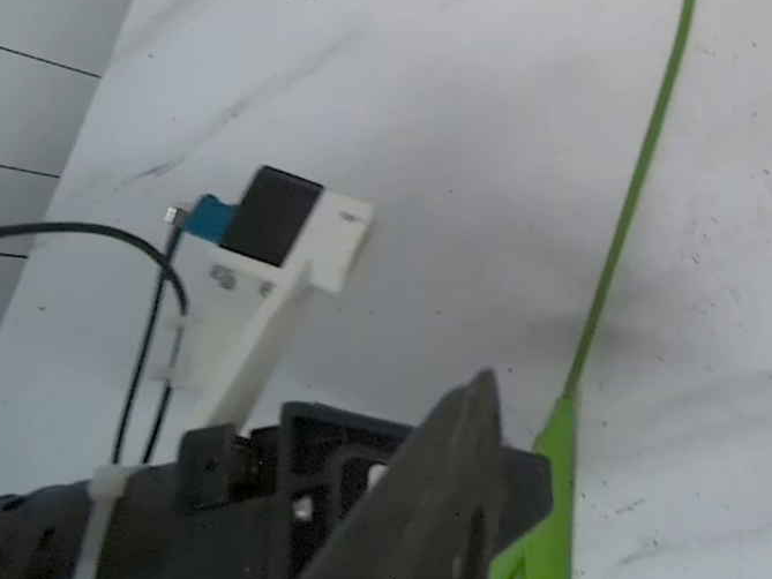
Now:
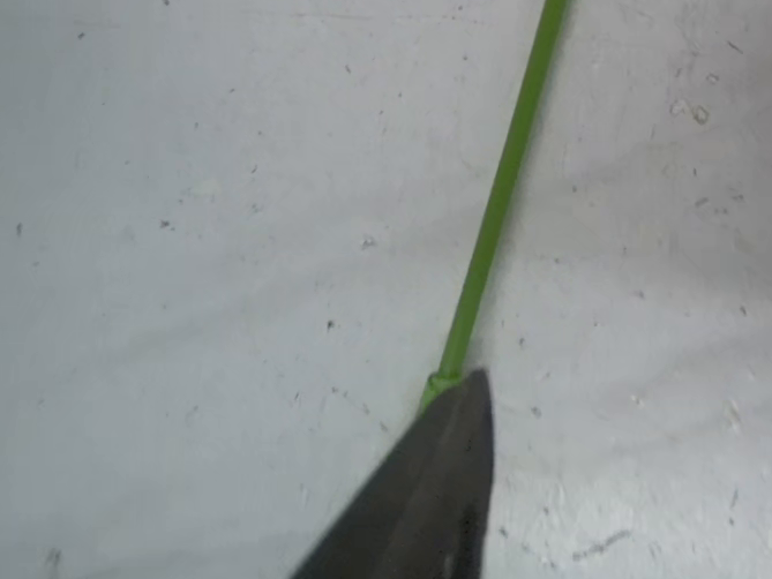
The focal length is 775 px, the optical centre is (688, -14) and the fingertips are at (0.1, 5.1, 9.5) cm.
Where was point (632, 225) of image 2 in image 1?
[659, 319]
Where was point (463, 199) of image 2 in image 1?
[580, 300]
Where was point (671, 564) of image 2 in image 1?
[665, 520]
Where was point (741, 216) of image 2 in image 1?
[712, 315]
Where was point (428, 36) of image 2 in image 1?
[570, 210]
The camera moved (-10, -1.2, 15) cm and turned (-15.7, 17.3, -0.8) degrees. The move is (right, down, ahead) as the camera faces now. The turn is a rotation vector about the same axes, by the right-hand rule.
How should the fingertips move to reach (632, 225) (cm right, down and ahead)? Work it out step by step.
In image 1: (659, 319)
Lens distortion: small
With the camera's turn undone = (659, 319) rotated by (15.7, -17.3, 0.8) degrees = (422, 97)
Disparity in x = 422 - 632 = -210 px
Pixels from centre = 422 - 688 = -266 px
Depth = (focal length * move right - pixels from centre * move ahead) / disparity = (775 * (-10) - (-266) * 15) / (-210) = (-7750 - (-3990)) / (-210) = -3760 / (-210) = 17.9 cm
Right of the camera: about -1.3 cm
Down from the camera: about 5.2 cm
Offset = (right, down, depth) - fingertips = (-1.3, 5.2, 17.9) - (0.1, 5.1, 9.5) = (-1.4, 0.1, 8.4) cm
Is that point where the fingertips would close? no
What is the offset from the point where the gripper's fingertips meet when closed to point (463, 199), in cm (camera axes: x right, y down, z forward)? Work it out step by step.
In image 1: (580, 300)
Lens distortion: small
With the camera's turn undone = (580, 300) rotated by (15.7, -17.3, 0.8) degrees = (336, 85)
Disparity in x = 336 - 463 = -127 px
Pixels from centre = 336 - 688 = -352 px
Depth = (focal length * move right - pixels from centre * move ahead) / disparity = (775 * (-10) - (-352) * 15) / (-127) = (-7750 - (-5280)) / (-127) = -2470 / (-127) = 19.4 cm
Right of the camera: about -5.6 cm
Down from the camera: about 5.0 cm
Offset = (right, down, depth) - fingertips = (-5.6, 5.0, 19.4) - (0.1, 5.1, 9.5) = (-5.7, -0.1, 9.9) cm
Is that point where the fingertips would close? no
